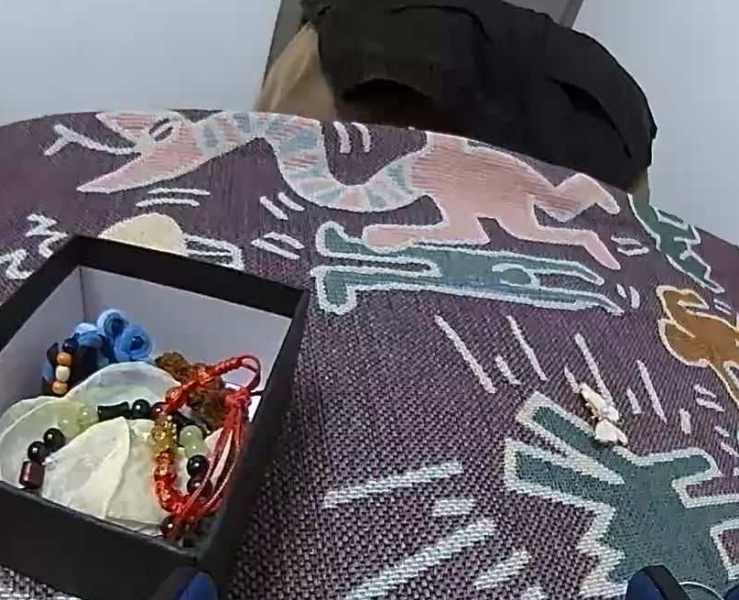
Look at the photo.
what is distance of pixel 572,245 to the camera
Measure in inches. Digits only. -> 18.1
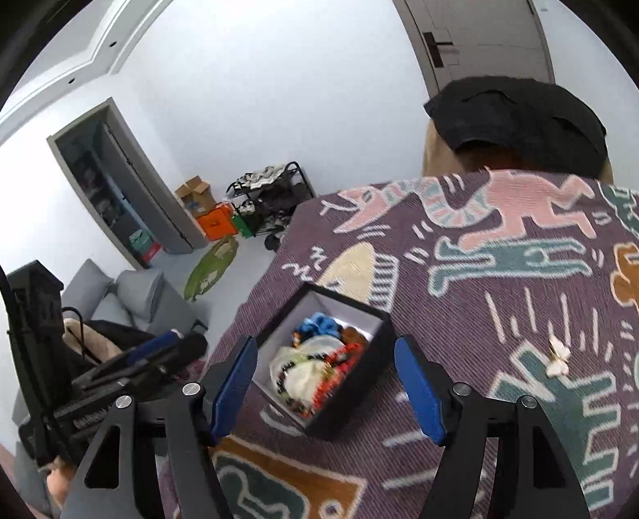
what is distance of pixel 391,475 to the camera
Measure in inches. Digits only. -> 5.5
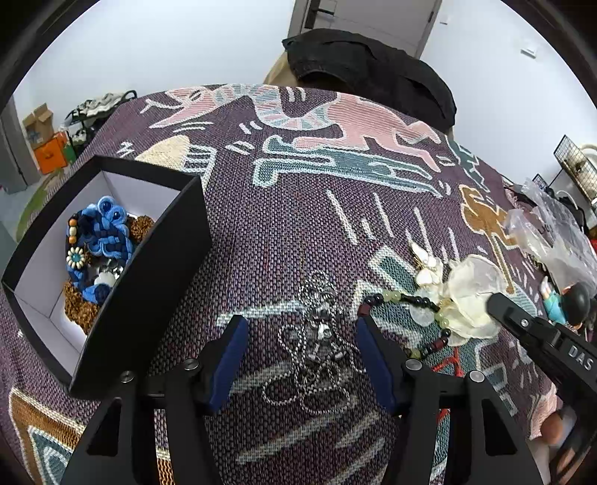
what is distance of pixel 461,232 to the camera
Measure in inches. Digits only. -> 8.5
